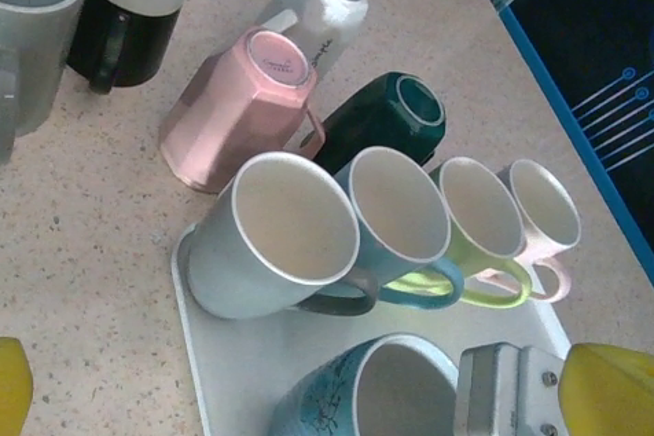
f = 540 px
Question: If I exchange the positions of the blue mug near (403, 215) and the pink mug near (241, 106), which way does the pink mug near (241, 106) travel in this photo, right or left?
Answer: right

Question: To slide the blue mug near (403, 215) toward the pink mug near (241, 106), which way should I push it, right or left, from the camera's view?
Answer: left

